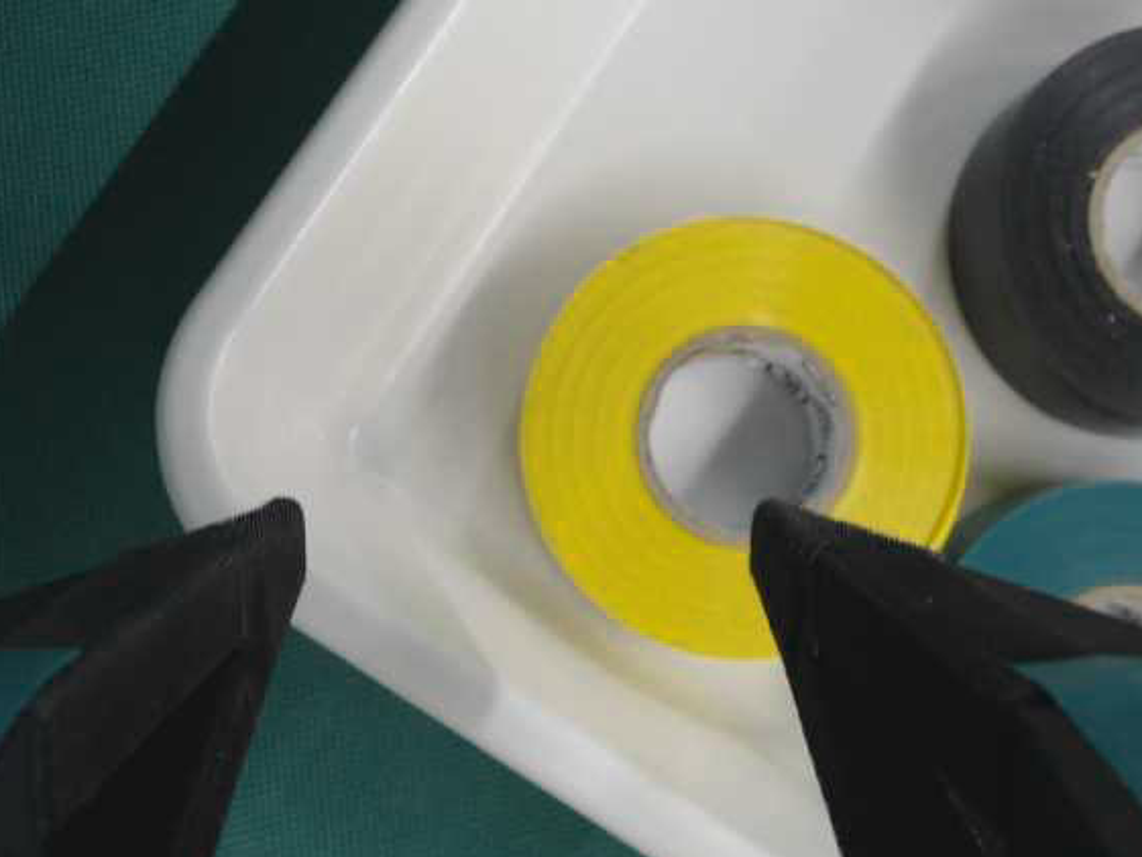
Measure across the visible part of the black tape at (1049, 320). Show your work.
Real size ~ 5.9 cm
Edge pixels: (1054, 74), (1054, 414)
Size in pixels = 414 - 74 = 340 px
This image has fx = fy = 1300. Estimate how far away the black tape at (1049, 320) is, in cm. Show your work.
Depth = focal length * real size / size in pixels = 1300 * 5.9 / 340 = 22.6 cm
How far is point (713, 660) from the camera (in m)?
0.228
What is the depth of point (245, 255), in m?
0.191
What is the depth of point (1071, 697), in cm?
9.0
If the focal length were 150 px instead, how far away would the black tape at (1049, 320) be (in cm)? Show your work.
Depth = focal length * real size / size in pixels = 150 * 5.9 / 340 = 2.6 cm
